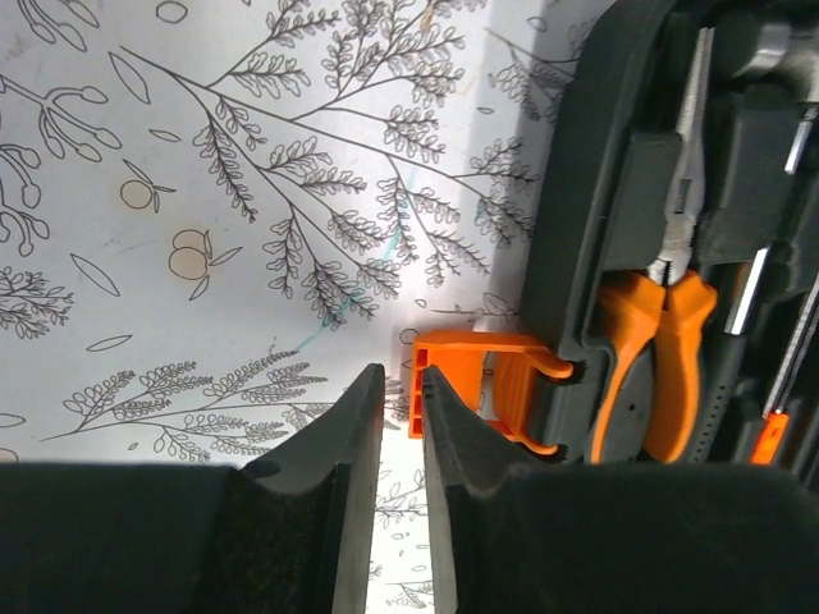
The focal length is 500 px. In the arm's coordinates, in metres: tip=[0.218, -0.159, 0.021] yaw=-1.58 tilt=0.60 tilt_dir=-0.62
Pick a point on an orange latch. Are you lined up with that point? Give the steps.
Orange latch: pixel (458, 352)
Where the gripper would land, going straight down: (386, 356)
Error right in the picture ≈ 0.022 m
Error up in the picture ≈ 0.001 m
Picture right, in the arm's axes = (cos(yaw), sin(yaw)) = (cos(-1.58), sin(-1.58)) = (-0.009, -1.000)
Picture up, in the arm's axes = (-sin(yaw), cos(yaw)) = (1.000, -0.009)
Move = error right · picture right + error up · picture up = 0.022 · (-0.009, -1.000) + 0.001 · (1.000, -0.009) = (0.001, -0.022) m
New position = tip + move = (0.218, -0.159) + (0.001, -0.022) = (0.219, -0.181) m
Length of the move = √(0.001² + (-0.022)²) = 0.022 m
Lined up (within 0.02 m)? 0.022 ≥ 0.02, so no
